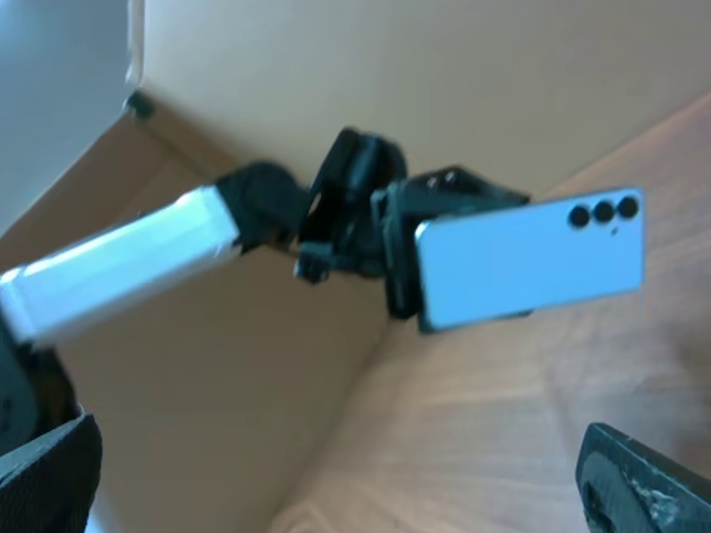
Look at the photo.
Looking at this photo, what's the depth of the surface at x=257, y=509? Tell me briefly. Roughly 36.2 inches from the viewpoint.
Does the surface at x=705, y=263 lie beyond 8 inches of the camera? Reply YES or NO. YES
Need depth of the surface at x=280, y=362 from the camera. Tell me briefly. 40.2 inches from the camera.
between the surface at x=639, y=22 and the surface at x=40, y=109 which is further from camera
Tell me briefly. The surface at x=40, y=109 sits farther back.
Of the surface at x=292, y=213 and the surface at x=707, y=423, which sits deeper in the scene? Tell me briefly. The surface at x=292, y=213 is the more distant one.
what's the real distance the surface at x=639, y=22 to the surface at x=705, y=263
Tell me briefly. Roughly 12.0 inches.
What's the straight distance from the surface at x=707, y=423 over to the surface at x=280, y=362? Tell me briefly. Estimated: 31.9 inches.
